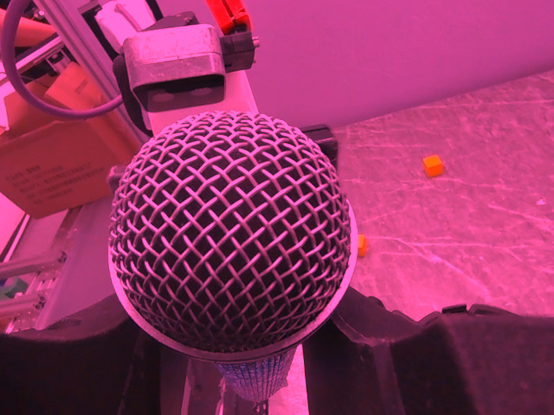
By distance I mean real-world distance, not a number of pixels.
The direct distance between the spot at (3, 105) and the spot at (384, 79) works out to 42.9 inches.
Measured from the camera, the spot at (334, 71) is 31.9 inches away.
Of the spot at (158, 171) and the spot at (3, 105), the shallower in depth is the spot at (158, 171).
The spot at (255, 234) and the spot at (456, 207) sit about 24.9 inches from each other.
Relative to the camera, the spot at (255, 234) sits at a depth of 2.5 inches.
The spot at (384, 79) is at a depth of 32.6 inches.
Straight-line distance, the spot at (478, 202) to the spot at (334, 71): 15.8 inches.
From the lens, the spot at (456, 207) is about 24.5 inches away.
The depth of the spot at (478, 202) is 24.2 inches.
